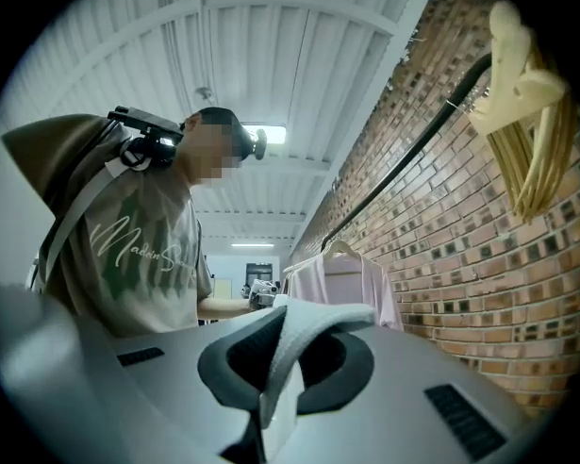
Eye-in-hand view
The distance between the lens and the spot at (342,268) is 0.59 metres.
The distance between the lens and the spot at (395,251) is 0.73 metres.
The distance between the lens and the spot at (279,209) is 3.00 metres.
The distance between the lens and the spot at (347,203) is 1.31 metres.
